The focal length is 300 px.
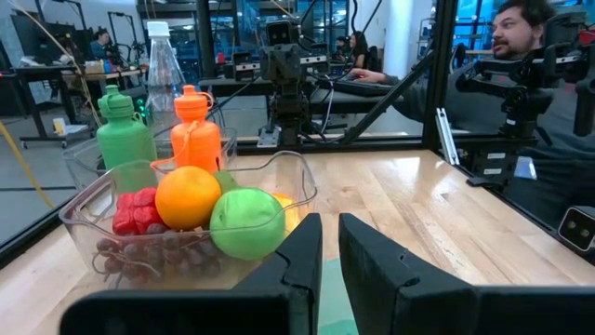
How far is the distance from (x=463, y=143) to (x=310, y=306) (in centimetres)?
83.9

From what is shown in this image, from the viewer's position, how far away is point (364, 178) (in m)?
0.618

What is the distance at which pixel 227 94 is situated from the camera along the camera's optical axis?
1.216 metres

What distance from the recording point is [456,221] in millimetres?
456

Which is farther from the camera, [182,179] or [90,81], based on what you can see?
[90,81]

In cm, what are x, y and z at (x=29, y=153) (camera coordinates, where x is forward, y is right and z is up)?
(334.3, -303.6, 20.2)

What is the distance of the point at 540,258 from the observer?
1.228ft

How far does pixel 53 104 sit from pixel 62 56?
626mm

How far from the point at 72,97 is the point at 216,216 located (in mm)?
4644

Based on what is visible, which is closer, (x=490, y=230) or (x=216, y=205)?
(x=216, y=205)

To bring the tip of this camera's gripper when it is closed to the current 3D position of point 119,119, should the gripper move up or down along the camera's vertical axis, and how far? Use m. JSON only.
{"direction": "up", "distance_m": 0.099}

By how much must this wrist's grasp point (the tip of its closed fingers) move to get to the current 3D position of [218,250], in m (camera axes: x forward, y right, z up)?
(0.198, -0.093, -0.062)

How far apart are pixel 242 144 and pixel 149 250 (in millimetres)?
534

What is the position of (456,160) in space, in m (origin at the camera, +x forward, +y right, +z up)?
(0.682, 0.357, 0.024)

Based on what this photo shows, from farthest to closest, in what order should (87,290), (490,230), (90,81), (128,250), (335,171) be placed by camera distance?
(90,81) → (335,171) → (490,230) → (87,290) → (128,250)

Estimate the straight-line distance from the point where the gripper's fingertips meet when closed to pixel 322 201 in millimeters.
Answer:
418

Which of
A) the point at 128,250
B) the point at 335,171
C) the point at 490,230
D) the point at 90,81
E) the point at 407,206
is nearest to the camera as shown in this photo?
the point at 128,250

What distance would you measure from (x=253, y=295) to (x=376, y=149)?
772 millimetres

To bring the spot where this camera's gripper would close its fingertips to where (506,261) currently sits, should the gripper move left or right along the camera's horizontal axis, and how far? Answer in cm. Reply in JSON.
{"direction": "right", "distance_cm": 24.7}

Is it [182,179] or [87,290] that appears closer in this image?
[182,179]

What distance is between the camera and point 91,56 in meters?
3.984

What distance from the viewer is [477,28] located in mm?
4852

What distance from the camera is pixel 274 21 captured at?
0.578m

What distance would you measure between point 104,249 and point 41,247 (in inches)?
7.97

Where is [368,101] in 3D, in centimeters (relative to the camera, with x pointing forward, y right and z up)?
(120.9, 27.5, 27.7)

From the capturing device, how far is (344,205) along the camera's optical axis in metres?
0.513

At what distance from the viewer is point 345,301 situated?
0.319 m
